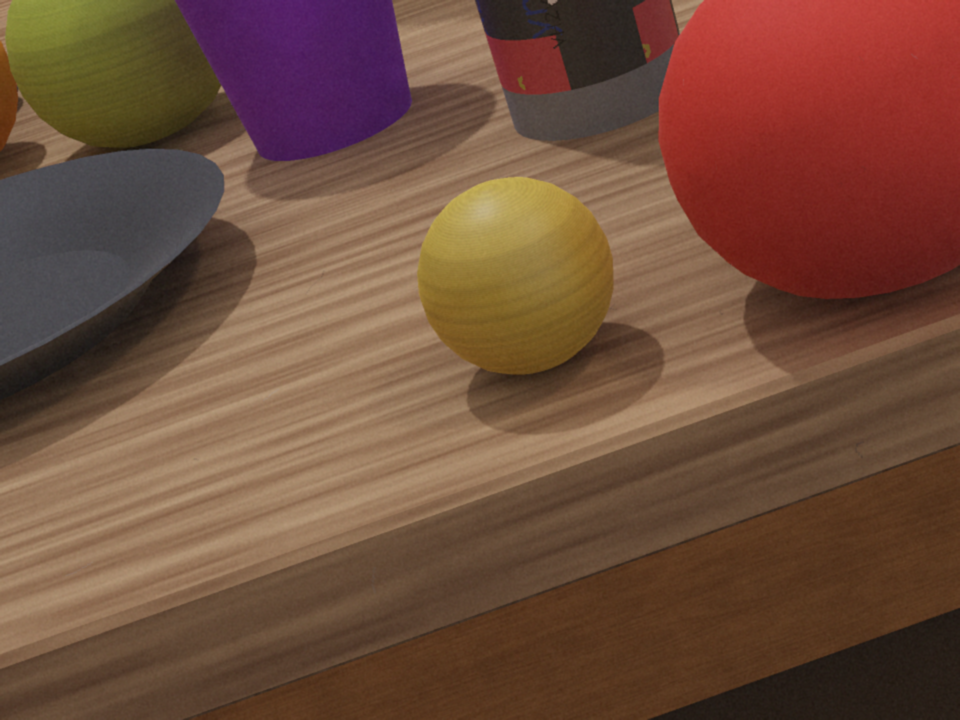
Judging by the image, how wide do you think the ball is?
~1.6 inches

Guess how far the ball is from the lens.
~13.1 inches

